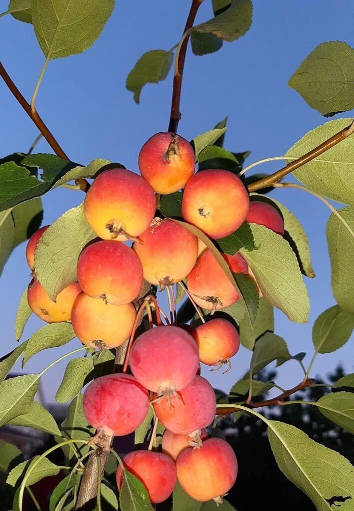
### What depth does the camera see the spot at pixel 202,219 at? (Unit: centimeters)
Looks like 34.9 cm.

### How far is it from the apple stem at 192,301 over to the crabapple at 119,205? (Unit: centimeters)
About 8.5 cm.

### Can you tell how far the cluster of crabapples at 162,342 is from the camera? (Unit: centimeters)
Its depth is about 33.7 cm.

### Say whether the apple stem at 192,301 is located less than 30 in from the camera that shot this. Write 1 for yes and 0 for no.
1

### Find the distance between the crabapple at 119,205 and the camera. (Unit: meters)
That's 0.333 m.

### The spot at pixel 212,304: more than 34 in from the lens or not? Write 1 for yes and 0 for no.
0

